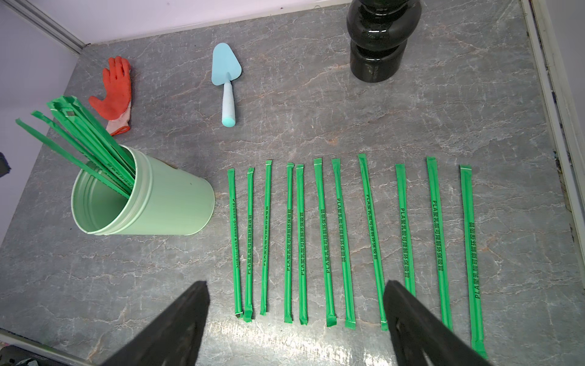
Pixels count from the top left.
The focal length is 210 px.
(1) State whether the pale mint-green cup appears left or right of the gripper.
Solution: left
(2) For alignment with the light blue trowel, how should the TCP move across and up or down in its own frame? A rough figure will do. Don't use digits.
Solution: one hundred forty-nine millimetres left, fifty-five millimetres up
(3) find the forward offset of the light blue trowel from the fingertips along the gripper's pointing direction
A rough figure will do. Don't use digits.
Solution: four hundred eleven millimetres
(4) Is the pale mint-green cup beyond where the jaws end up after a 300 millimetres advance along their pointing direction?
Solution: nope
